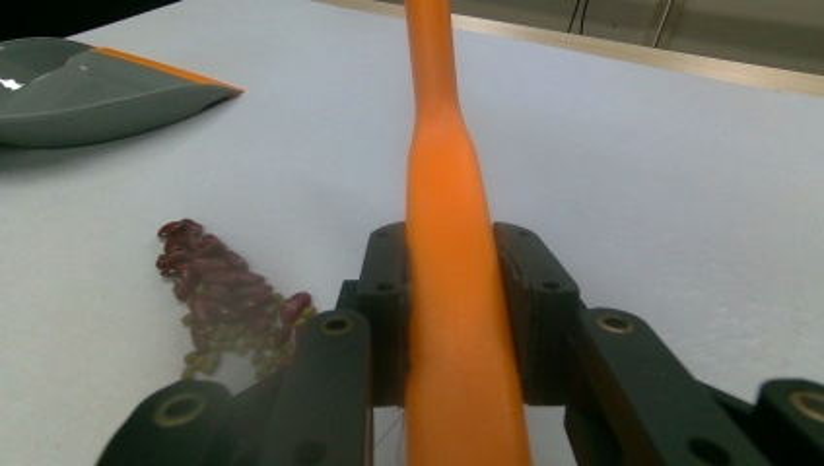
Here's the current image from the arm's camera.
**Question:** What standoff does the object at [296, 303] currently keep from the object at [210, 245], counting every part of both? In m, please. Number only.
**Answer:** 0.048

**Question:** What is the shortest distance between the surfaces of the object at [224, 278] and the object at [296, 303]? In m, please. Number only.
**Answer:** 0.029

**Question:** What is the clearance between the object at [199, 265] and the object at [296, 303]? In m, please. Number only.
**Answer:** 0.038

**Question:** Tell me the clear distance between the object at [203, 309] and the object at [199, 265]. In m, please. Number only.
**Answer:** 0.015

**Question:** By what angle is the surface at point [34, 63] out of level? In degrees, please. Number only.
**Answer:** 48

